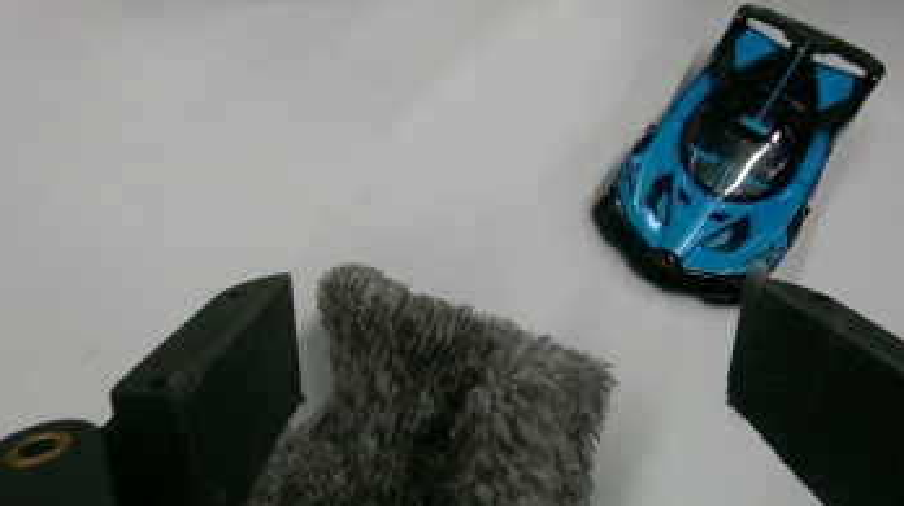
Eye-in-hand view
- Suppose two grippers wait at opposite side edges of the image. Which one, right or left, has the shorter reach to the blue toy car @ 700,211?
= right
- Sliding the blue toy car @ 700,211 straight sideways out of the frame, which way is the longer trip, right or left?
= left
